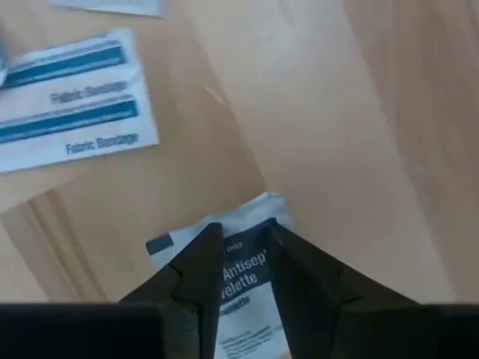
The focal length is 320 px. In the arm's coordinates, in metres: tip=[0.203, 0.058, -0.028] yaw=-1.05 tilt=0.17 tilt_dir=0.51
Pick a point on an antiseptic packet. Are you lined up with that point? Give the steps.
Antiseptic packet: pixel (239, 289)
Spot straight below the gripper: (246, 234)
Error right in the picture ≈ -0.003 m
Error up in the picture ≈ -0.012 m
Picture right, in the arm's axes = (cos(yaw), sin(yaw)) = (cos(-1.05), sin(-1.05)) = (0.498, -0.867)
Picture up, in the arm's axes = (-sin(yaw), cos(yaw)) = (0.867, 0.498)
Move = error right * picture right + error up * picture up = -0.003 * (0.498, -0.867) + (-0.012) * (0.867, 0.498) = (-0.012, -0.003) m
New position = tip + move = (0.203, 0.058) + (-0.012, -0.003) = (0.191, 0.055) m
Distance to move = sqrt((-0.012)^2 + (-0.003)^2) = 0.012 m
Lined up (within 0.02 m)? 0.012 < 0.02, so yes
